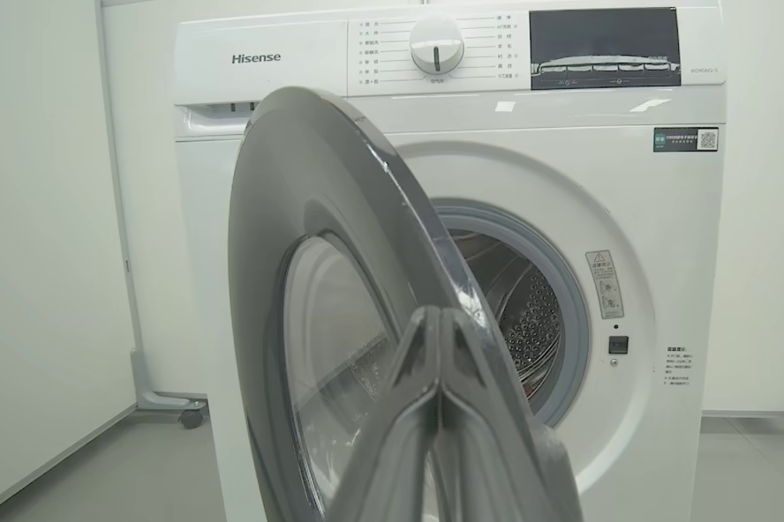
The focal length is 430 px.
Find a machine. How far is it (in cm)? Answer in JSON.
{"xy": [541, 103], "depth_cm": 42.6}
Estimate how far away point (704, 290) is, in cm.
44.7
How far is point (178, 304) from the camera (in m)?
1.20
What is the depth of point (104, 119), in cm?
107.8
